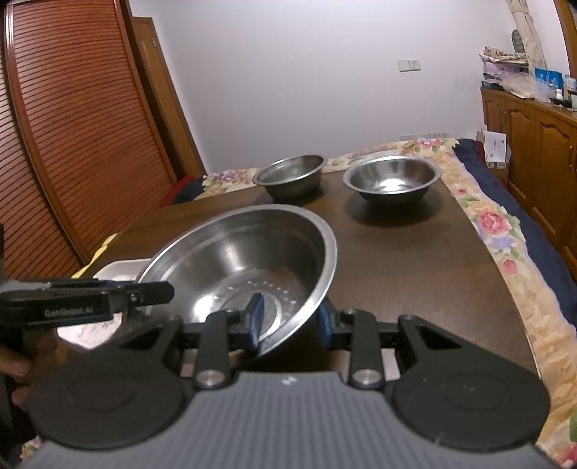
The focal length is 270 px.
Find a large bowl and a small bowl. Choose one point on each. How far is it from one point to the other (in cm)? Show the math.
Large bowl: pixel (275, 251), depth ≈ 19.3 cm
Small bowl: pixel (295, 184), depth ≈ 37.4 cm
Difference across the image ≈ 8.7 cm
Depth difference = 37.4 - 19.3 = 18.1 cm
Total distance = √(difference across the image² + depth difference²) = √(8.7² + 18.1²) = 20.1 cm
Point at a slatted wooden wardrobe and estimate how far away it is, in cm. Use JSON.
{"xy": [85, 165], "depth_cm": 80.3}
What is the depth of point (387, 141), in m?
1.865
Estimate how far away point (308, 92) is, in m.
1.779
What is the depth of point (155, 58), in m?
1.648
